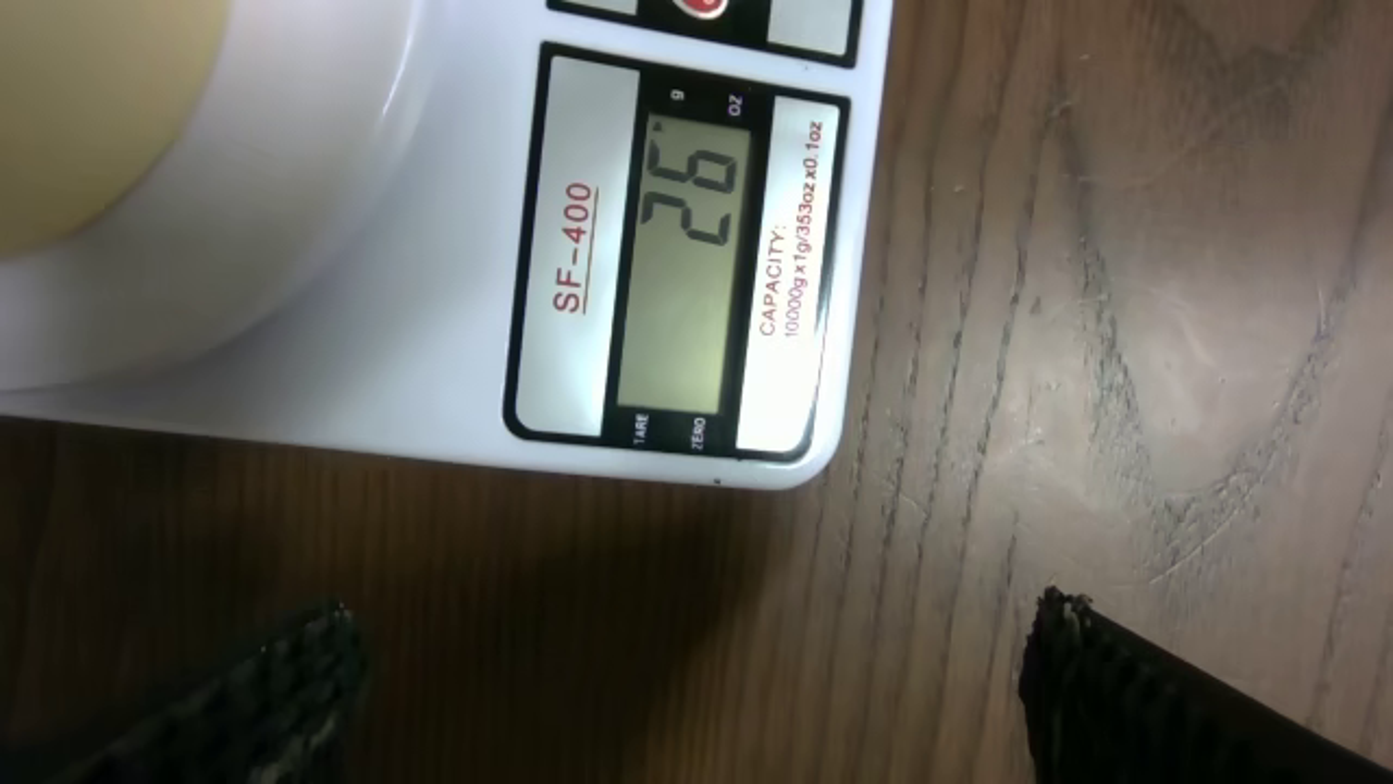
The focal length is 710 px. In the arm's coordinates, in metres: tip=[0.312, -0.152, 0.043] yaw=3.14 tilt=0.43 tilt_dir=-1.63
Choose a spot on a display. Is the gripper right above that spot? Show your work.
Display: pixel (693, 151)
Spot straight below the gripper: (691, 548)
Error right in the picture: about -0.001 m
Error up in the picture: about 0.076 m
Picture right, in the arm's axes = (cos(yaw), sin(yaw)) = (cos(3.14), sin(3.14)) = (-1.000, 0.002)
Picture up, in the arm's axes = (-sin(yaw), cos(yaw)) = (-0.002, -1.000)
Move = error right * picture right + error up * picture up = -0.001 * (-1.000, 0.002) + 0.076 * (-0.002, -1.000) = (0.001, -0.076) m
Target = tip + move = (0.312, -0.152) + (0.001, -0.076) = (0.313, -0.228) m
Length of the move = sqrt(0.001^2 + (-0.076)^2) = 0.076 m
Lined up (within 0.02 m)? 0.076 >= 0.02, so no
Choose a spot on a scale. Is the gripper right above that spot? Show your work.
Scale: pixel (573, 314)
Spot straight below the gripper: (691, 548)
Error right in the picture: about -0.022 m
Error up in the picture: about 0.047 m
Picture right, in the arm's axes = (cos(yaw), sin(yaw)) = (cos(3.14), sin(3.14)) = (-1.000, 0.002)
Picture up, in the arm's axes = (-sin(yaw), cos(yaw)) = (-0.002, -1.000)
Move = error right * picture right + error up * picture up = -0.022 * (-1.000, 0.002) + 0.047 * (-0.002, -1.000) = (0.022, -0.047) m
Target = tip + move = (0.312, -0.152) + (0.022, -0.047) = (0.334, -0.199) m
Length of the move = sqrt(0.022^2 + (-0.047)^2) = 0.052 m
Lined up (within 0.02 m)? 0.052 >= 0.02, so no
